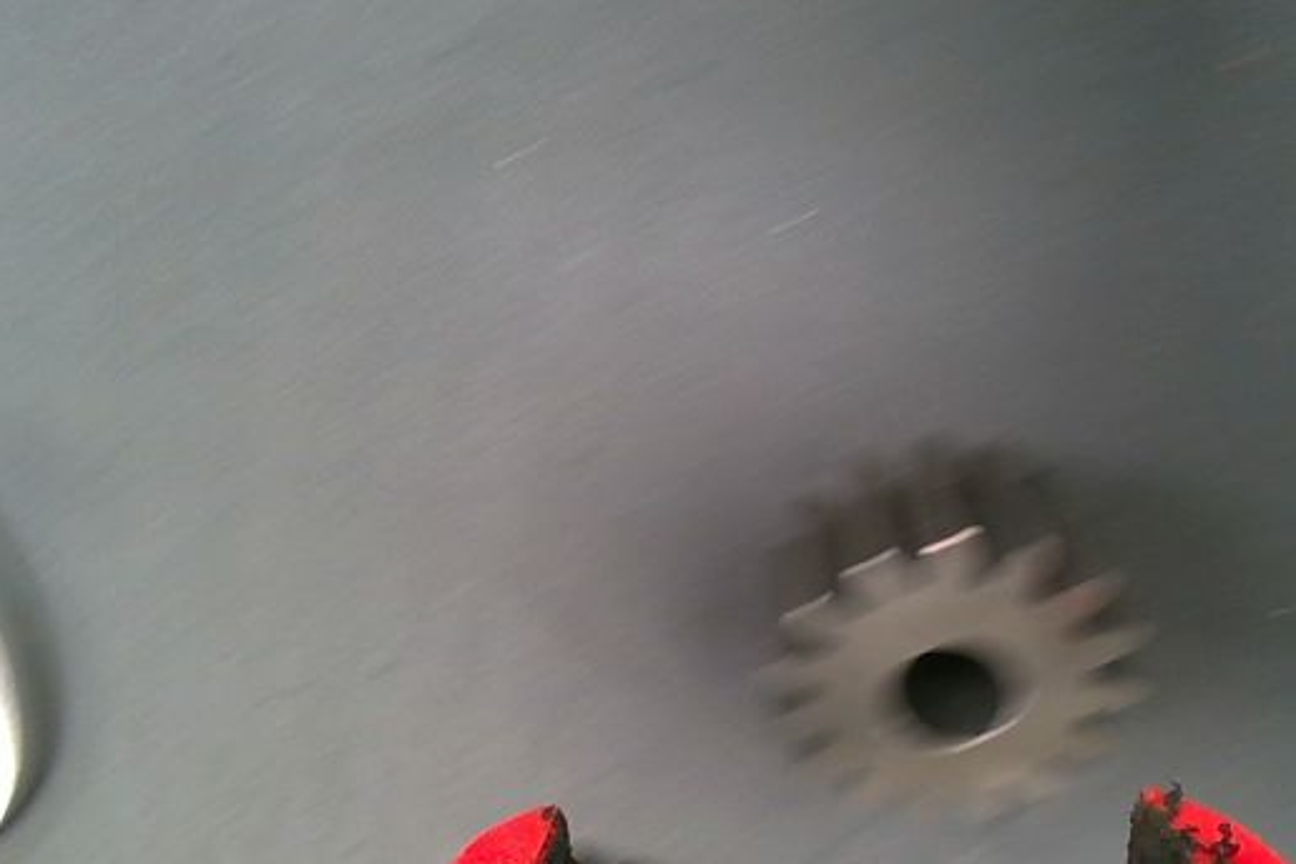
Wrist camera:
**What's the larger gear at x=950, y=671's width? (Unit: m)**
0.040 m

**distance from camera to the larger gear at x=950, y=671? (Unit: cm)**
Roughly 12.1 cm.

